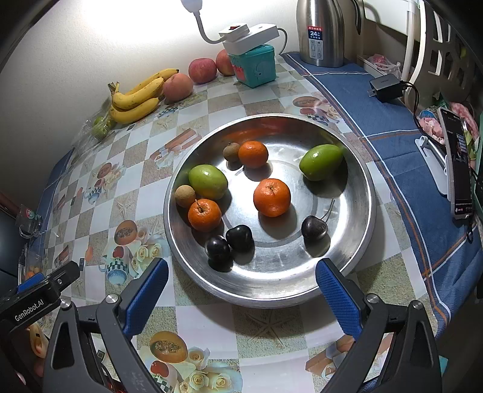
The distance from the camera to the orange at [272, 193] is seven inches.
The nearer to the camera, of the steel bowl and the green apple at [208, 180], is the steel bowl.
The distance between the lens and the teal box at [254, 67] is eleven inches.
